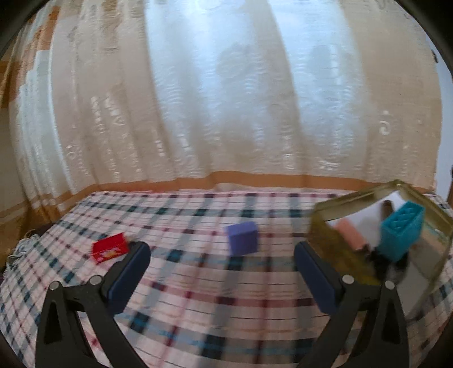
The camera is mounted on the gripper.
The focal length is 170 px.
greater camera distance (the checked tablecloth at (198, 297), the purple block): the purple block
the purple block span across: 3.8 cm
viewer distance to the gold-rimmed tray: 15.5 cm
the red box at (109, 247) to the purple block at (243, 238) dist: 20.0 cm
